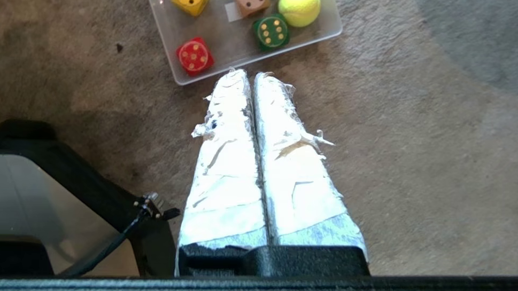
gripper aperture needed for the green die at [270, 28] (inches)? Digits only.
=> 2.1
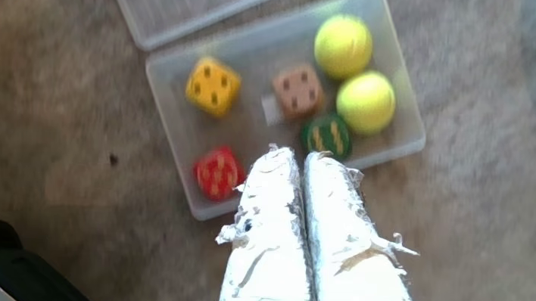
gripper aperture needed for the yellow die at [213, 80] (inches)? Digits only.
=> 2.2
